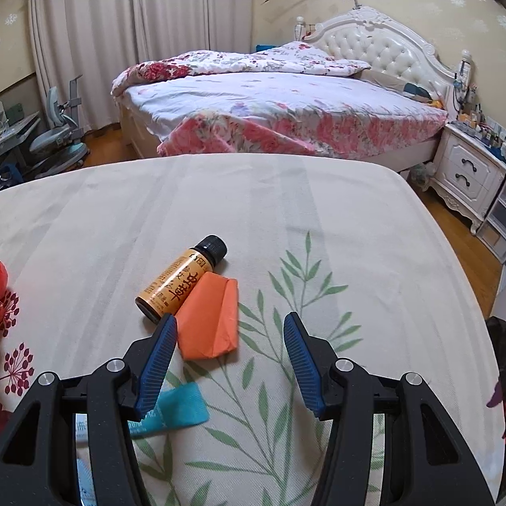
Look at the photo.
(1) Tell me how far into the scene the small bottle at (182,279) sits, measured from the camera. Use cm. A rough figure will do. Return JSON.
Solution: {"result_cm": 15}
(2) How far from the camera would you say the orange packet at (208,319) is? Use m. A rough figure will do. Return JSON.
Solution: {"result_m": 0.14}
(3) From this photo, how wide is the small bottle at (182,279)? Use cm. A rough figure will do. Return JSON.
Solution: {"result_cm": 2}
